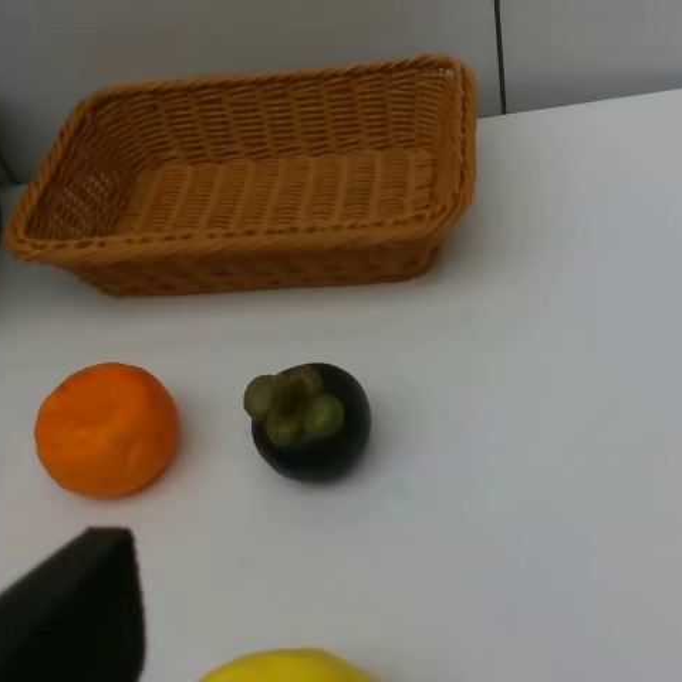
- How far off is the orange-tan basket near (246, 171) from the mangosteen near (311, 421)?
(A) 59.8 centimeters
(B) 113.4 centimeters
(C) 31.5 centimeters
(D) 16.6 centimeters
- C
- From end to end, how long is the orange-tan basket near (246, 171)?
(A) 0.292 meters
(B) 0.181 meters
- A
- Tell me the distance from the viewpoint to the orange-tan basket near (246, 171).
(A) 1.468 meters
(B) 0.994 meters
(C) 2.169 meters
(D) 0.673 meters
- D
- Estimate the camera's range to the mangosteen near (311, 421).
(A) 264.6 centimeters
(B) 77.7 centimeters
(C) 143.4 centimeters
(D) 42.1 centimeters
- D
